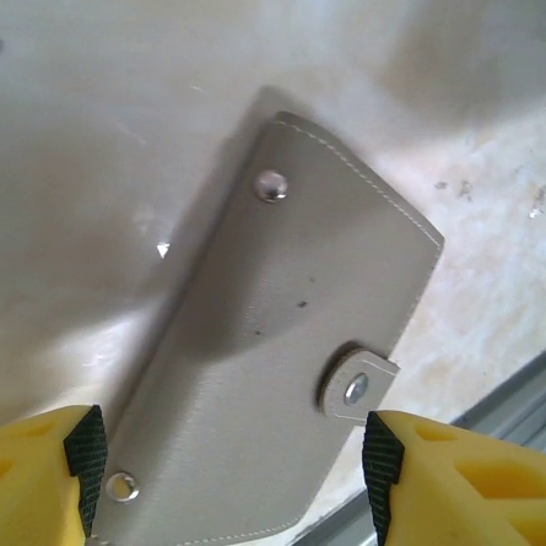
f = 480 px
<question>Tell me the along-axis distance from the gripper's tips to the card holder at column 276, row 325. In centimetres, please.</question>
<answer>2.8 cm.</answer>
